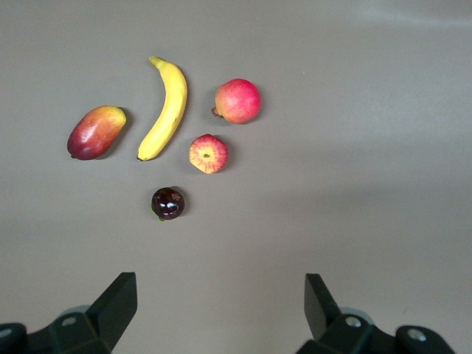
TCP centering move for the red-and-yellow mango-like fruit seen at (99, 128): left 23 centimetres and up 12 centimetres
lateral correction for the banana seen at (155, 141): left
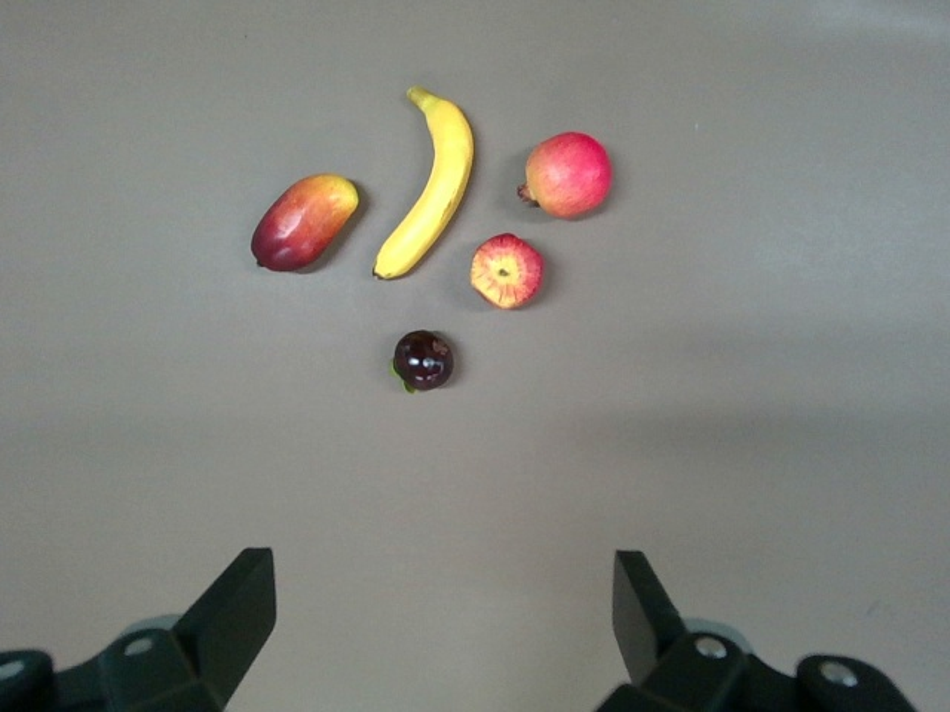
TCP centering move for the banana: left 4 centimetres and up 16 centimetres
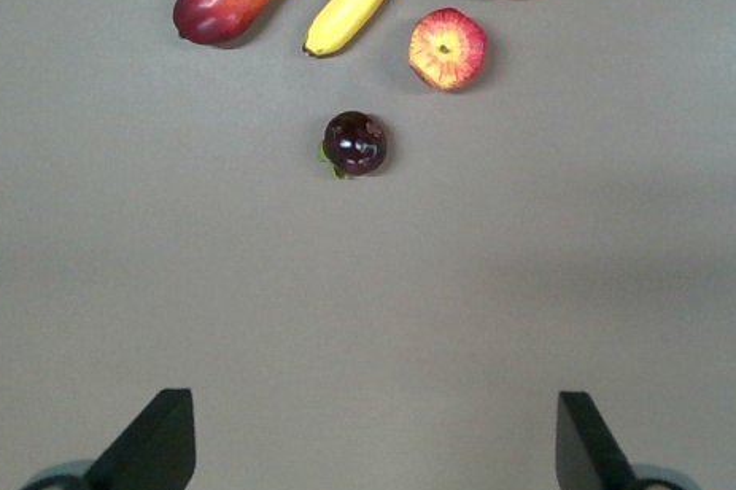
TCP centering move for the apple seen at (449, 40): right 4 centimetres and up 16 centimetres
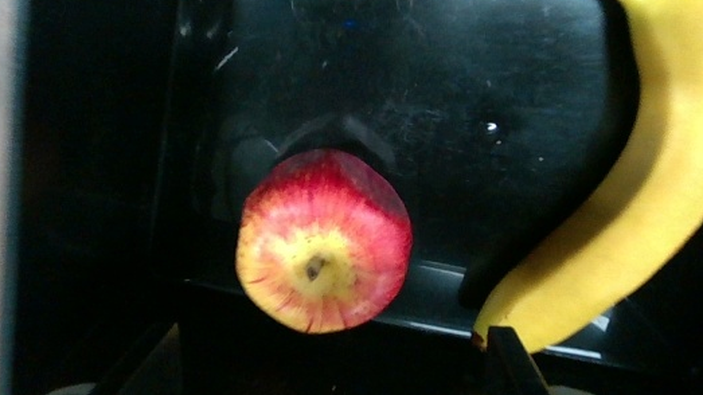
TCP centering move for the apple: left 0 centimetres and up 3 centimetres
